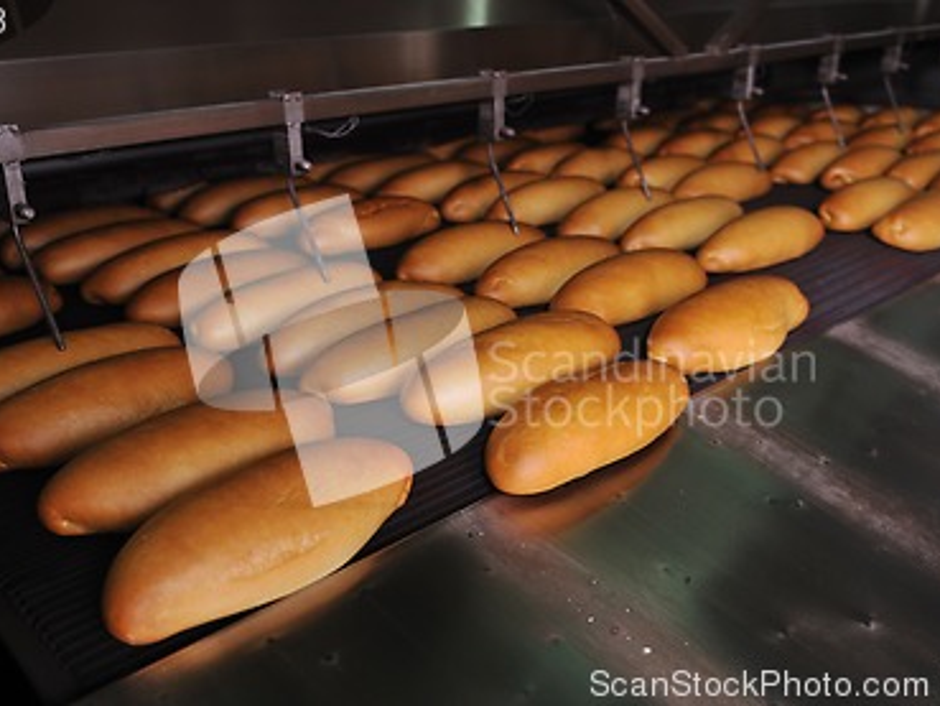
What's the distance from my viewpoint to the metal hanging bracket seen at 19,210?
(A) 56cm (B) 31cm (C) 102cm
C
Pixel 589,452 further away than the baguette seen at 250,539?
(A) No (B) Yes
B
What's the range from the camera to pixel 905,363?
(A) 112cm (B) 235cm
A
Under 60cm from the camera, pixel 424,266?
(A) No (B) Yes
A
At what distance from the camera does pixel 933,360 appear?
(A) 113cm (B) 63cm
A
